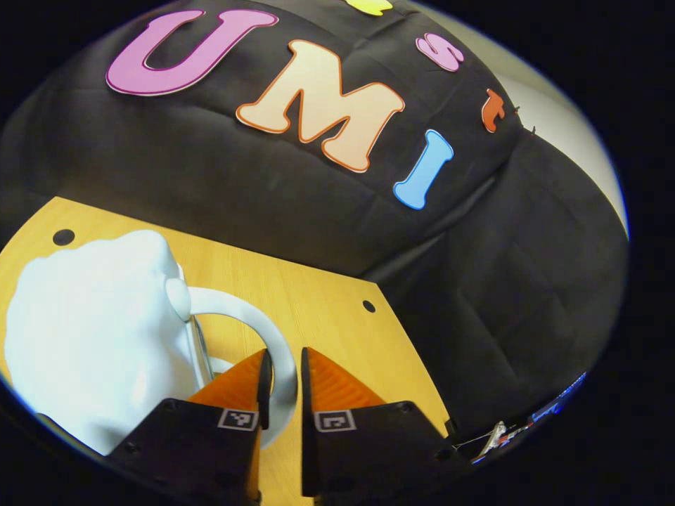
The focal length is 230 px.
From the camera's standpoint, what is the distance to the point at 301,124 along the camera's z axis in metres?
0.393

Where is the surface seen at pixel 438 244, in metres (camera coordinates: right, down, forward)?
(0.411, -0.038, 0.848)

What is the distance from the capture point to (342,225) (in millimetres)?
639

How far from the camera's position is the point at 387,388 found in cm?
45.3

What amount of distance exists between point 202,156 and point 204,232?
0.744 ft

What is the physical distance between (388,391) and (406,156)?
68.2 centimetres

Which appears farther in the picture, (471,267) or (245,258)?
(471,267)

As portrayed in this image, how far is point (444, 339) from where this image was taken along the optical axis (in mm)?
783

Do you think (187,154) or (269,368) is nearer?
(269,368)

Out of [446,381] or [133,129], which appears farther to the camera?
[446,381]

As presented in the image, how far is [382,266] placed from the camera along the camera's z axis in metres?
0.837

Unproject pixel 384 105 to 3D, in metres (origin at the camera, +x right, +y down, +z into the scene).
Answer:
(0.135, -0.391, 0.419)

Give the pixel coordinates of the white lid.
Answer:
(90, 330)

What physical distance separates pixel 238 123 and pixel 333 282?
0.582 metres

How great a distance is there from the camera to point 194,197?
1.370ft

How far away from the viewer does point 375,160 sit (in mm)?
526

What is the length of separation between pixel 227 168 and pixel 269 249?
28.4 centimetres

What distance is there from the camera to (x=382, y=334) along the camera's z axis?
0.644 metres
